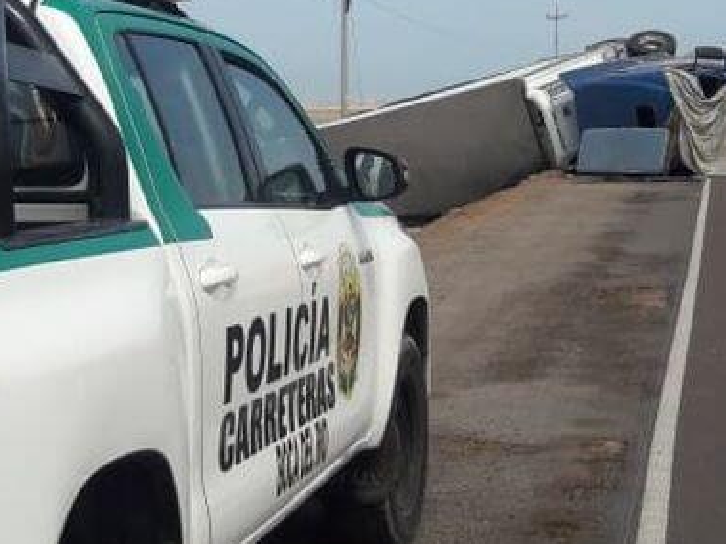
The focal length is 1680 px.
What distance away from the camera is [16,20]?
4045 mm

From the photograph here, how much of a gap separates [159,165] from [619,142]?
3177cm

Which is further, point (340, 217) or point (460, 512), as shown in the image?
point (460, 512)

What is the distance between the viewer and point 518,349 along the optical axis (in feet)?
39.1

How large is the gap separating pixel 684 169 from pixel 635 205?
8797mm

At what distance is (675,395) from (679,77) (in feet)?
86.3

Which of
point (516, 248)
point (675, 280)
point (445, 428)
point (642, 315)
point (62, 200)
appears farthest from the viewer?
point (516, 248)

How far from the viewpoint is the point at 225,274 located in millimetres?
4220

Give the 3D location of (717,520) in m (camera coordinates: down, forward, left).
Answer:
(1.04, 7.07, -1.48)

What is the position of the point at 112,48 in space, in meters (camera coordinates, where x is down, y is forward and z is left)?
(-0.57, 4.25, 0.64)

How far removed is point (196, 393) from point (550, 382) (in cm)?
675

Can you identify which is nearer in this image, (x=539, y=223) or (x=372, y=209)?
(x=372, y=209)

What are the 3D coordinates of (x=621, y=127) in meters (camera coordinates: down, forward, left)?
(-3.14, 36.38, -5.61)

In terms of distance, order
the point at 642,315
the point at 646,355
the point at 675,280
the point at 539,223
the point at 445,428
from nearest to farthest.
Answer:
the point at 445,428 < the point at 646,355 < the point at 642,315 < the point at 675,280 < the point at 539,223

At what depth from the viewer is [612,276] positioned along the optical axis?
54.5 feet

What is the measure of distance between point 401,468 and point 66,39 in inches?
112

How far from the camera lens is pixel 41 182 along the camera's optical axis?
4.42 metres

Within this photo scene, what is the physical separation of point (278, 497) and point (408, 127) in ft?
86.6

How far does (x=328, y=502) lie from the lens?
632 centimetres

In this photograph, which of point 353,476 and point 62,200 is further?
point 353,476

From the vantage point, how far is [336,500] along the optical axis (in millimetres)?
6256

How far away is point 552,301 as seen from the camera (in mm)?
14751

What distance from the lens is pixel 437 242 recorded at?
21304 mm
